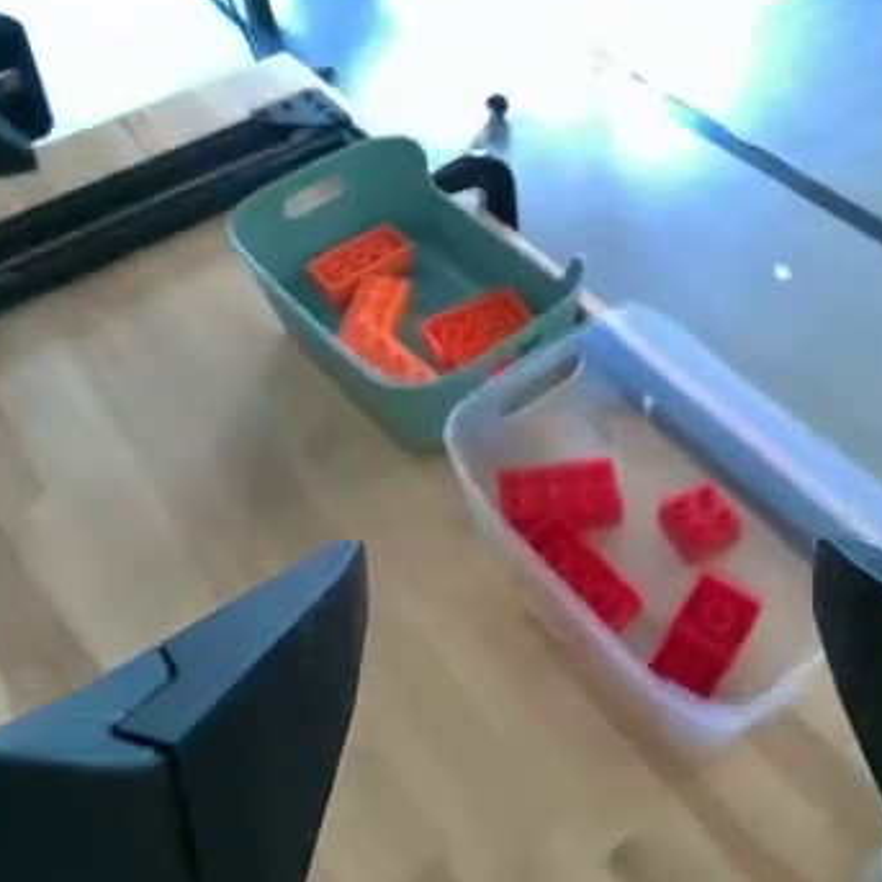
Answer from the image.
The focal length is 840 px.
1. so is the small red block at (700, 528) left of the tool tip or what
No
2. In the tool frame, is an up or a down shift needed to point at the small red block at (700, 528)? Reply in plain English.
In the gripper's own frame, the vertical direction toward the small red block at (700, 528) is down.
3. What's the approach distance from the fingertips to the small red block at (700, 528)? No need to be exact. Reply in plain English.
Along where the gripper points, the separation between its tips and the small red block at (700, 528) is 11 inches.
